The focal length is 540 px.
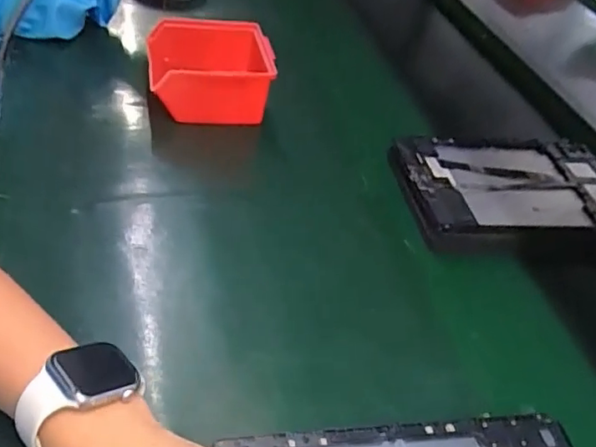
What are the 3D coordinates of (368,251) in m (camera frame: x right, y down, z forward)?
(0.069, 0.031, 0.573)

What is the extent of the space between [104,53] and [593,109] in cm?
109.0

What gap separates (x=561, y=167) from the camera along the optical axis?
25.81 inches

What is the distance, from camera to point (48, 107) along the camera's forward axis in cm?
61.6

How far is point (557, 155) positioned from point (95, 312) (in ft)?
1.75

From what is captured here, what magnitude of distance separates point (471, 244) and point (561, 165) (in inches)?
6.88

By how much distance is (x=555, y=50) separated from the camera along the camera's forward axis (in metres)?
1.32

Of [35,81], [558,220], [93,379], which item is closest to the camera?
[93,379]

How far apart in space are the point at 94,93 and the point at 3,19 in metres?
0.16

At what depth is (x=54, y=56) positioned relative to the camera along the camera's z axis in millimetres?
671

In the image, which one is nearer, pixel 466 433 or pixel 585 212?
pixel 466 433

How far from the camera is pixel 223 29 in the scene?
65.0 cm

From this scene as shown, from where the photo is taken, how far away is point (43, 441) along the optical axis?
0.25m

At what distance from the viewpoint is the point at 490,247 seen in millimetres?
566

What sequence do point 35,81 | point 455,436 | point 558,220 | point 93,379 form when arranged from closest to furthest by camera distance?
1. point 93,379
2. point 455,436
3. point 558,220
4. point 35,81

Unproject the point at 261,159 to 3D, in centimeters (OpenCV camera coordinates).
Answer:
(-4.4, -6.9, 61.1)

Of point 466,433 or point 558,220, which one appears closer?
point 466,433

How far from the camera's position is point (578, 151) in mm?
669

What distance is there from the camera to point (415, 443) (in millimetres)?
353

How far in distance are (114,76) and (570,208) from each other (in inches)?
20.41

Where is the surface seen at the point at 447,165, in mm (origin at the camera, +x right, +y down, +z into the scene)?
(153, -57, 611)

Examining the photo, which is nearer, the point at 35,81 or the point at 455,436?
the point at 455,436

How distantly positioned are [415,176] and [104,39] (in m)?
0.45
